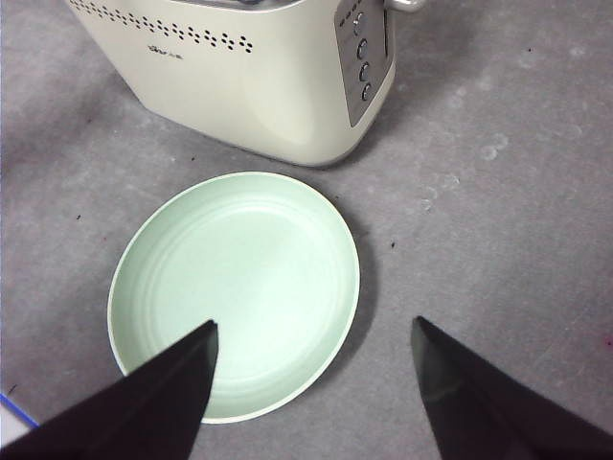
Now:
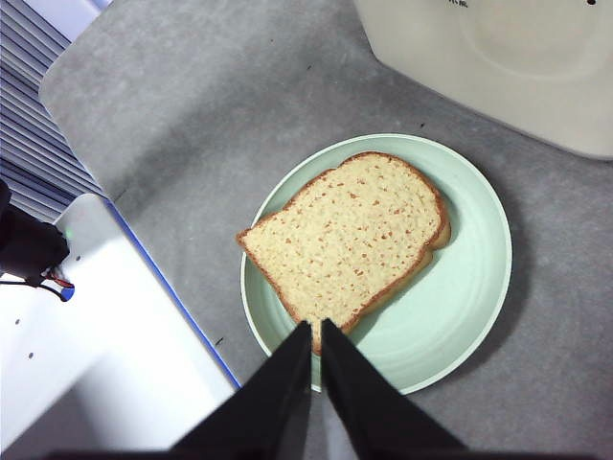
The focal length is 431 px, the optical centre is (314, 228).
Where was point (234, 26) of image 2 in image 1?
[12, 90]
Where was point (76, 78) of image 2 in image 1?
out of view
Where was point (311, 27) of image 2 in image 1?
[89, 86]
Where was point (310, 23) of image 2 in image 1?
[88, 83]
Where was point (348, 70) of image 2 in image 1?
[125, 120]
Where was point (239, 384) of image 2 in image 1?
[38, 424]
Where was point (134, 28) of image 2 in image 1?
out of view
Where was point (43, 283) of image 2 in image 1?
out of view
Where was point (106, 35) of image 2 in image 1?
out of view
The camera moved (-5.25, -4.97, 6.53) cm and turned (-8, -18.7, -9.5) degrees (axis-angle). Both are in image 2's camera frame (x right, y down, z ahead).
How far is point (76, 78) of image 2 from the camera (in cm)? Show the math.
Same point in image 1: out of view, so can't triangulate
Depth by eye ≈ 62.3 cm
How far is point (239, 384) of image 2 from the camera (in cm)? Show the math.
Same point in image 1: (38, 424)
Lens distortion: small
With the camera's turn undone = (38, 424) rotated by (8, 18.7, 9.5) degrees = (196, 305)
Shift in y = 305 − 384 = -79 px
Pixels from centre = 305 − 228 = 77 px
Depth = (focal length × move down − pixels from centre × move ahead) / shift = (431 × (-4.97) − 77 × 6.53) / (-79) = (-2142.07 − 502.81) / (-79) = -2644.88 / (-79) = 33.5 cm
